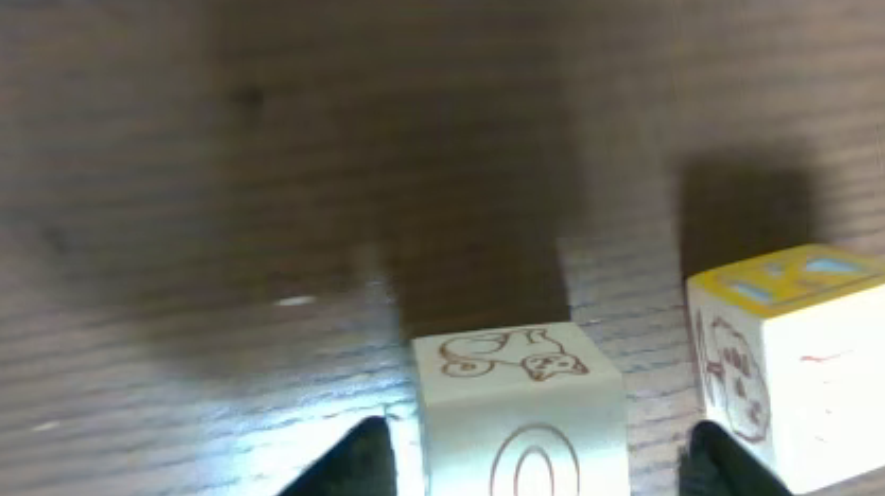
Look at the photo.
### Report the distance the Z-sided block near 811,331 lies ahead of the fingertips along the gripper's heading. Answer in cm. Round it. Just the number.
2

### I need to know whether the whitish block near 523,388 is less than 2 cm from the hand's fingertips. Yes or no?
yes

### Which way is the Z-sided block near 811,331 from the gripper, left or right?
right

